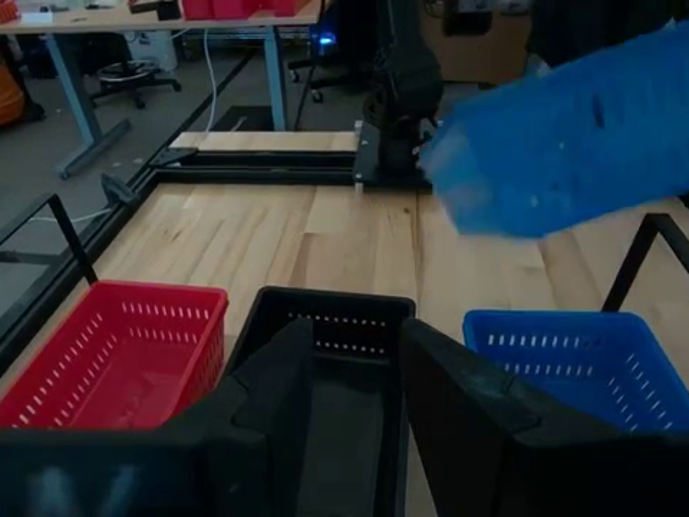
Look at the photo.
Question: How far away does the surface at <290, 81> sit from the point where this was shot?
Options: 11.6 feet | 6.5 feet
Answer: 11.6 feet

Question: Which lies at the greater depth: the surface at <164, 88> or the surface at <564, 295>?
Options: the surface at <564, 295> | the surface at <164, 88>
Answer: the surface at <164, 88>

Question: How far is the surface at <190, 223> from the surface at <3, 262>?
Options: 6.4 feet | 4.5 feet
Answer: 6.4 feet

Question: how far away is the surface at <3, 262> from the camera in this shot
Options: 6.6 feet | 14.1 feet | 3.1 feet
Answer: 6.6 feet

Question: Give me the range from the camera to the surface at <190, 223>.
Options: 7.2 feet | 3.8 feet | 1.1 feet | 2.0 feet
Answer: 2.0 feet

